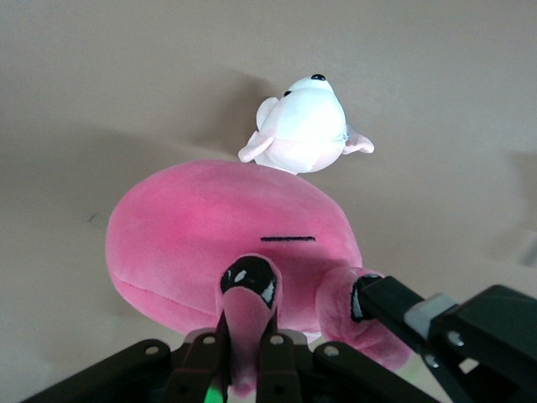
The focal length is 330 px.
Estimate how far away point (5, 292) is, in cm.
49.2
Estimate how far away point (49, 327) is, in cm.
53.0
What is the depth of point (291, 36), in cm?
46.4
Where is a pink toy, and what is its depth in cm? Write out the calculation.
Location: (190, 230)
Edges: (165, 324), (352, 234)
Size in pixels = √((352 - 165)² + (324 - 234)²) = 208 px
Physical size ≈ 12.1 cm
Distance from the camera = focal length × physical size / size in pixels = 330 × 12.1 / 208 = 19.2 cm
